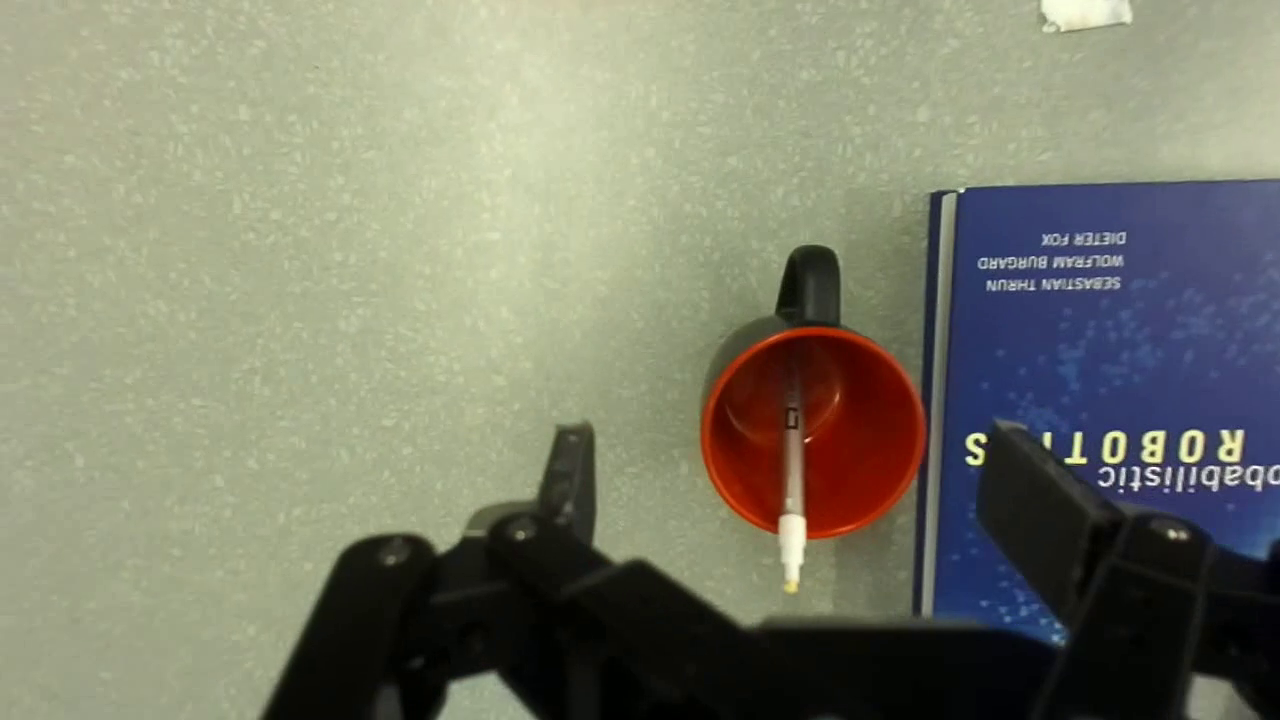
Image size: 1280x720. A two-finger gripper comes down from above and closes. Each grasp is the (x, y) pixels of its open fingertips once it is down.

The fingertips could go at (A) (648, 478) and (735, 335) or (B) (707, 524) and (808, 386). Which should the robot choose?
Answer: B

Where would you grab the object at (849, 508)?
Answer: [[679, 392], [880, 323]]

